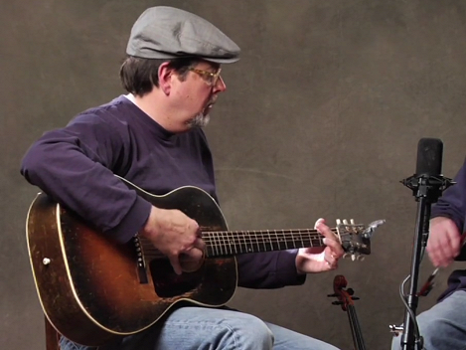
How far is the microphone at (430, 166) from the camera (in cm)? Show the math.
Edge pixels: (429, 137), (429, 203)
Physical size parallel to the image plane ≈ 17.3 cm
Size in pixels = 203 - 137 = 66 px
Focal length ≈ 1840 px
Depth = focal length × physical size / size in pixels = 1840 × 17.3 / 66 = 482.3 cm
